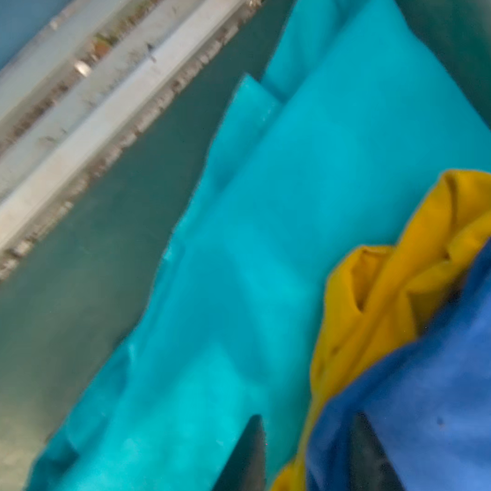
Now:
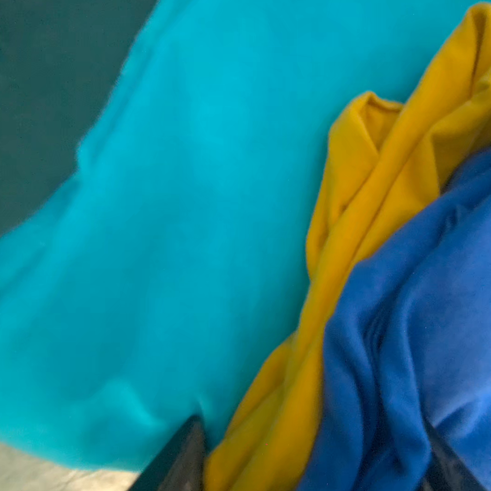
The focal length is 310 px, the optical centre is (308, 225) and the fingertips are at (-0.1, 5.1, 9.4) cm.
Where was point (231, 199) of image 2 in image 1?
[264, 337]
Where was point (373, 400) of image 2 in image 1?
out of view
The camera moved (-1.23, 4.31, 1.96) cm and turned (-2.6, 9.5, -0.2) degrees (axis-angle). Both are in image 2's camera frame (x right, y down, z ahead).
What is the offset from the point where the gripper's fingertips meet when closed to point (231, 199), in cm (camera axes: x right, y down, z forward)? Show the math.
Match in image 1: (264, 337)
Lens distortion: small
Corrected for the turn = (264, 337) rotated by (2.6, -9.5, 0.2) degrees = (211, 325)
Disparity in y = 325 - 199 = 126 px
Pixels from centre = 325 - 225 = 100 px
Depth = (focal length · move down - pixels from centre · move ahead) / disparity = (310 · 4.31 - 100 · 1.96) / 126 = (1336.1 - 196) / 126 = 1140.1 / 126 = 9.0 cm
Right of the camera = (x - centre x) · depth / focal length = (231 - 308) · 9.0 / 310 = -2.2 cm
Down from the camera = (y - centre y) · depth / focal length = (199 - 225) · 9.0 / 310 = -0.8 cm
Offset = (right, down, depth) - fingertips = (-2.2, -0.8, 9.0) - (-0.1, 5.1, 9.4) = (-2.1, -5.9, -0.4) cm
Between the fingers? no
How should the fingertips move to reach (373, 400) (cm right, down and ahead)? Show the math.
Match in image 1: out of view, so can't triangulate
Depth ≈ 8.2 cm
Right of the camera ≈ 1.7 cm
Down from the camera ≈ 4.3 cm
Offset = (right, down, depth) - fingertips = (1.7, 4.3, 8.2) - (-0.1, 5.1, 9.4) = (1.8, -0.8, -1.2) cm
Between the fingers? maybe
